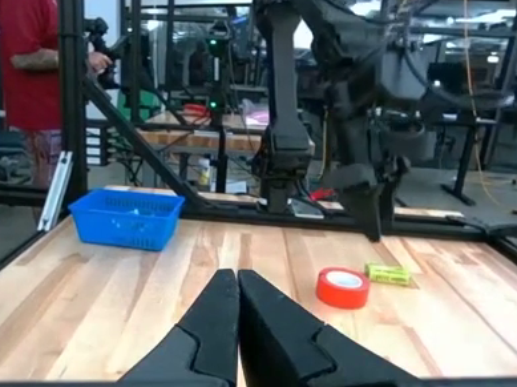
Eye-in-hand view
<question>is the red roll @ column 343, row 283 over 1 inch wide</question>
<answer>yes</answer>
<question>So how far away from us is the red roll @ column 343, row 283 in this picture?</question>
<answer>19.9 inches</answer>
